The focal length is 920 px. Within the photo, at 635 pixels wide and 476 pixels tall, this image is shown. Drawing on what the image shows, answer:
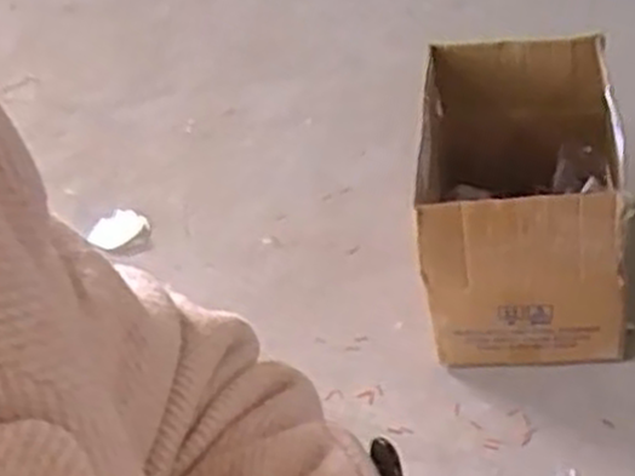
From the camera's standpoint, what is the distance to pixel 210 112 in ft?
6.241

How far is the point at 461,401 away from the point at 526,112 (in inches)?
20.04

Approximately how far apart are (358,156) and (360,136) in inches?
1.92

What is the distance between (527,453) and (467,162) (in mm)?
581

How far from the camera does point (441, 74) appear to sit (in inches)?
56.98

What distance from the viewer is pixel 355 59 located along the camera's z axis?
189.7cm

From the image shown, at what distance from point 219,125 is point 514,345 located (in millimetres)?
850

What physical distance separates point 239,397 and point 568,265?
2.788 ft

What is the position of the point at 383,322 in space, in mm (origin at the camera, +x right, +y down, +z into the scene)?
(107, 131, 1423)

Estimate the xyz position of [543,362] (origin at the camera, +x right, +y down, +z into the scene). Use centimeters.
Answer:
(32.5, 17.9, 127.6)

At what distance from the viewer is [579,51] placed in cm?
134.7

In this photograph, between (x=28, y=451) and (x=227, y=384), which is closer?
(x=28, y=451)

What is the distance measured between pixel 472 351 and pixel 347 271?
32.3cm

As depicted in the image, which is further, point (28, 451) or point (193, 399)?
point (193, 399)

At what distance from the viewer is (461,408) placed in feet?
4.190

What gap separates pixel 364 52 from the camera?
6.349 feet

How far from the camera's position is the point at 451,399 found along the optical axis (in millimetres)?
1286

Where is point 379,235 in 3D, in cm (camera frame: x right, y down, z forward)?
(11.1, -0.4, 155.5)

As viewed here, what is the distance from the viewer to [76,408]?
0.244m

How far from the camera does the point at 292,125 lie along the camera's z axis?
183.2 centimetres
